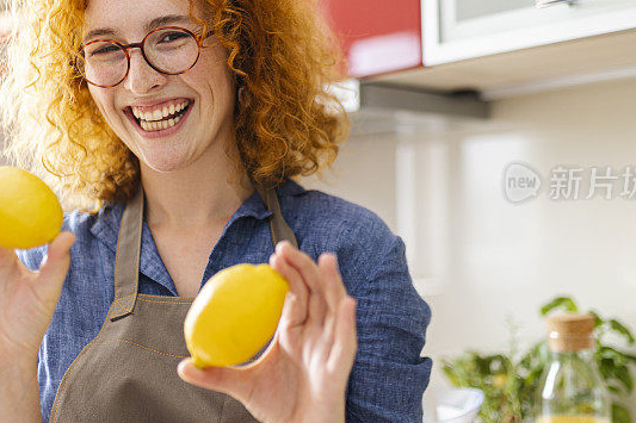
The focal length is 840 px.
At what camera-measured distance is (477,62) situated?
1.15 m

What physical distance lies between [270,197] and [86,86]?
268mm

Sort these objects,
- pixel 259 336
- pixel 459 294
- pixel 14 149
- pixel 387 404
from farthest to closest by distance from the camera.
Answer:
pixel 459 294 > pixel 14 149 > pixel 387 404 > pixel 259 336

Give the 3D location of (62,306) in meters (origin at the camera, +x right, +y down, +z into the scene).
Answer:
(-0.29, 0.11, 0.96)

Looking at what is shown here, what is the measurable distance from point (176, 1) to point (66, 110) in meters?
0.23

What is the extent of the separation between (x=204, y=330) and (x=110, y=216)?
1.34ft

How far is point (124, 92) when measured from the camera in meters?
0.88

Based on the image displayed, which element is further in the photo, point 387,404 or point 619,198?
point 619,198

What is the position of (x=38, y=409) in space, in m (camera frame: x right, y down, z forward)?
(-0.28, 0.20, 0.84)

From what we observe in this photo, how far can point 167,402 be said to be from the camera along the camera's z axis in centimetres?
88

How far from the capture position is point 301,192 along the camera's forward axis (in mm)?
1003

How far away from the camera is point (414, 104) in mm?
1388

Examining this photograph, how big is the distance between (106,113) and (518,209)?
0.79 metres

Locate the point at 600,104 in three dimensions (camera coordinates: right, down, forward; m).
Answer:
(0.45, -0.17, 1.34)

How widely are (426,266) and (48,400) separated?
84 cm

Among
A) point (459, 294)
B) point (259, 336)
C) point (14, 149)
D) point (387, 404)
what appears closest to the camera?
point (259, 336)

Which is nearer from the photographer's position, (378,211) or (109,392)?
(109,392)

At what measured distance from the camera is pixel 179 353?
0.89 metres

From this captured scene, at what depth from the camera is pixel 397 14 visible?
1180 millimetres

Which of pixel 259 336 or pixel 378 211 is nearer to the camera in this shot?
pixel 259 336

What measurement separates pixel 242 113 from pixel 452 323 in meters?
0.73

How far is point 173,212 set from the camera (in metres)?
0.99

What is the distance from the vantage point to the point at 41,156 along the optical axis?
42.3 inches
